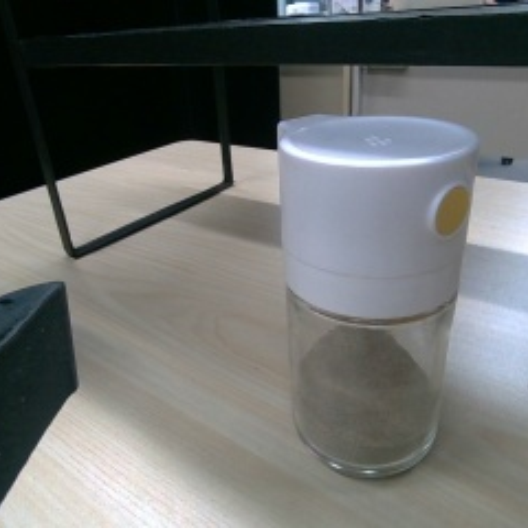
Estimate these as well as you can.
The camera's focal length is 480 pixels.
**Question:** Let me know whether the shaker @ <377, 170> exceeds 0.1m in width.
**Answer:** no

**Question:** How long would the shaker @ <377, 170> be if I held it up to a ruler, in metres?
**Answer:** about 0.132m

